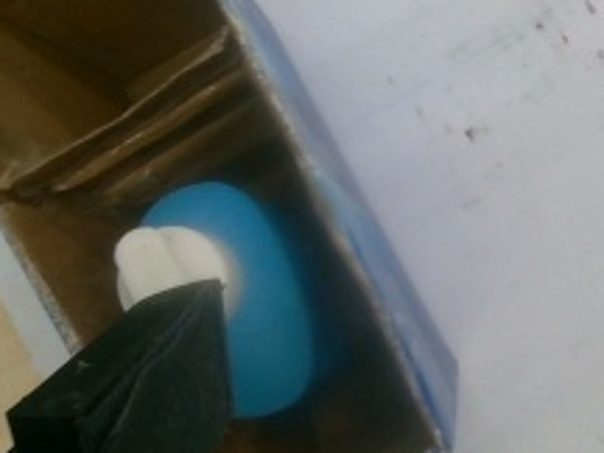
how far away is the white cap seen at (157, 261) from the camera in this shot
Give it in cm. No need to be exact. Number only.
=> 18
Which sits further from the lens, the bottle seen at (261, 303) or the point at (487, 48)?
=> point at (487, 48)
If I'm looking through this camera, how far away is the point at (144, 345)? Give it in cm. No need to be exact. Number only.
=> 8
